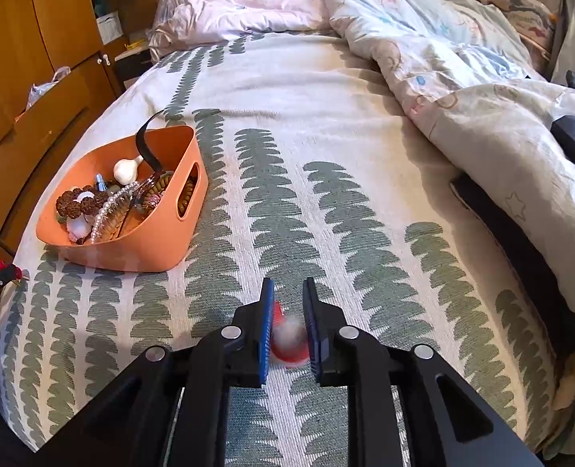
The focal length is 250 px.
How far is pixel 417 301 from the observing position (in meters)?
0.170

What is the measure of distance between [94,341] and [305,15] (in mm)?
1053

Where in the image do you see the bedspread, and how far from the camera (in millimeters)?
[328,127], 304 millimeters

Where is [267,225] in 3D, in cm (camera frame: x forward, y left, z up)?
(21.1, 1.7, 0.7)

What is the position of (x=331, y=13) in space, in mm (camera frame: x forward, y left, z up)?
(626, -164, 798)

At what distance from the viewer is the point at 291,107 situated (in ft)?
1.118

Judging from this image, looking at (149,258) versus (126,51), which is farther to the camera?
(126,51)

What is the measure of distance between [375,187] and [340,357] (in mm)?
203

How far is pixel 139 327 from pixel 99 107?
1.621 metres

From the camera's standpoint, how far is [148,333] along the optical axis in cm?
17.1

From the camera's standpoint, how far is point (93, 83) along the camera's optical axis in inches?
37.35

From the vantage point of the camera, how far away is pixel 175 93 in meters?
0.443

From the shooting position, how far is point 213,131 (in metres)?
0.319

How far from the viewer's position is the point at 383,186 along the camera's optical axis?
0.794ft

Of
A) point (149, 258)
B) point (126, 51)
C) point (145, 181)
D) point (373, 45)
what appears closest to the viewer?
point (149, 258)

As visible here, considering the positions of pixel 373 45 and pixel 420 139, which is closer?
pixel 420 139

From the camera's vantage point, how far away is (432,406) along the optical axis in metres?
0.044

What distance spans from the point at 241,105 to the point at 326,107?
0.132 metres
